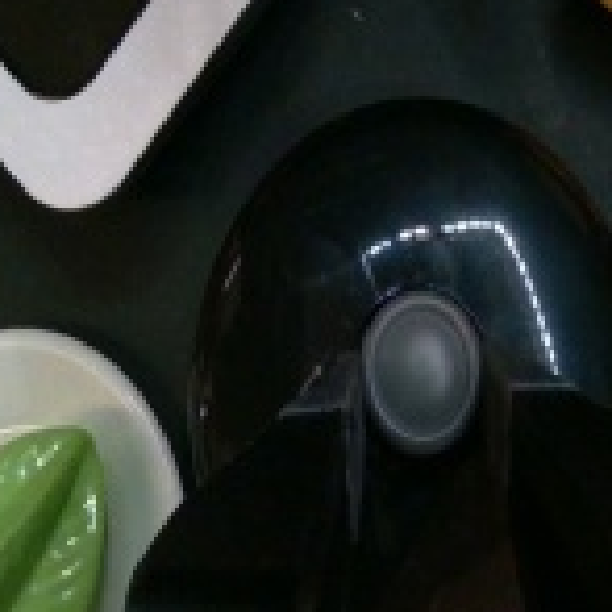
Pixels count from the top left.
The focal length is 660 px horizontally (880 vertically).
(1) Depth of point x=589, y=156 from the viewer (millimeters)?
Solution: 232
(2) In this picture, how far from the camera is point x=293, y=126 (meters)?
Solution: 0.247
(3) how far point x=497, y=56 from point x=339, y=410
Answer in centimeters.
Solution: 16.7
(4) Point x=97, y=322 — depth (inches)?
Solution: 9.6
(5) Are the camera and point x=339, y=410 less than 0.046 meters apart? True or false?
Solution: False.
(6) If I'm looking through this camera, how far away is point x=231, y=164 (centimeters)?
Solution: 24.8
